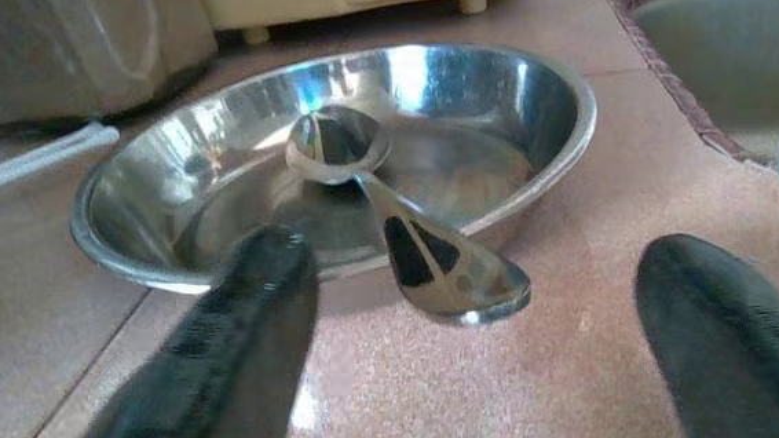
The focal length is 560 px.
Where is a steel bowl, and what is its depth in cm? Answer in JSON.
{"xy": [487, 123], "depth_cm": 21.6}
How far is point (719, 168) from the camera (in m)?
0.187
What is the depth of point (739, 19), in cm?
40.5
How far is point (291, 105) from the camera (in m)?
0.228
